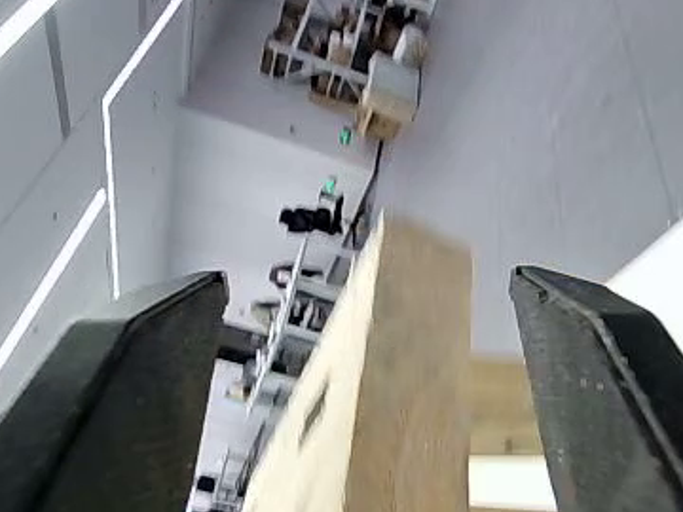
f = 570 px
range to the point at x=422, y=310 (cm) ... 13.8
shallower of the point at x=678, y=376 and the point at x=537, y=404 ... point at x=678, y=376
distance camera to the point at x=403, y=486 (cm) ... 10.8
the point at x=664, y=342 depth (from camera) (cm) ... 6.8
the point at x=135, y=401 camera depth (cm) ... 7.0
